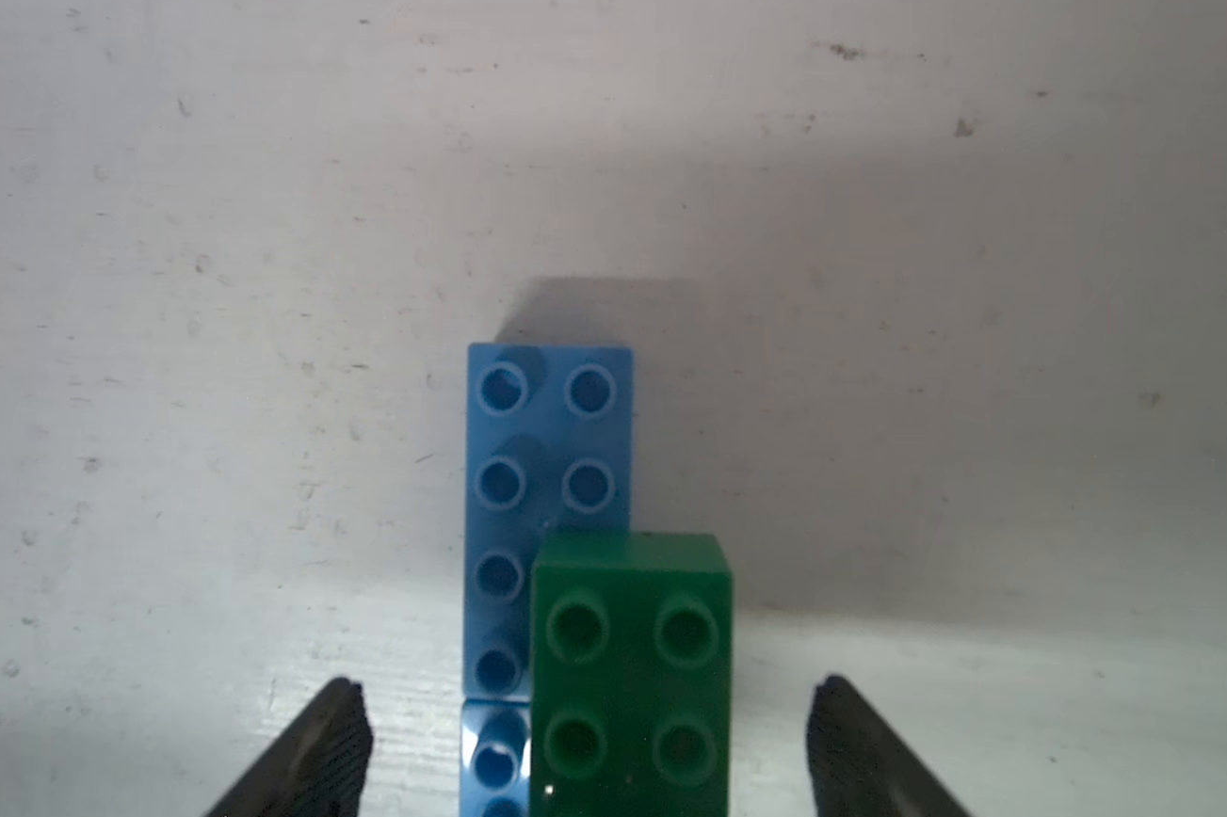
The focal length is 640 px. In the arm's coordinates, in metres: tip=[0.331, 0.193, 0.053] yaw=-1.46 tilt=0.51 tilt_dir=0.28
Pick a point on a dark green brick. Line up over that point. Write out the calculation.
Dark green brick: pixel (628, 729)
Going straight down, the gripper lands at: (593, 704)
Offset right in the picture ≈ 0.005 m
Offset up in the picture ≈ -0.004 m
Picture right, in the arm's axes = (cos(yaw), sin(yaw)) = (cos(-1.46), sin(-1.46)) = (0.111, -0.994)
Picture up, in the arm's axes = (-sin(yaw), cos(yaw)) = (0.994, 0.111)
Move = offset right * picture right + offset up * picture up = 0.005 * (0.111, -0.994) + (-0.004) * (0.994, 0.111) = (-0.003, -0.005) m
Goal = tip + move = (0.331, 0.193) + (-0.003, -0.005) = (0.328, 0.188) m
Distance to move = sqrt((-0.003)^2 + (-0.005)^2) = 0.006 m
Lined up already (within 0.02 m)? 0.006 < 0.02, so yes
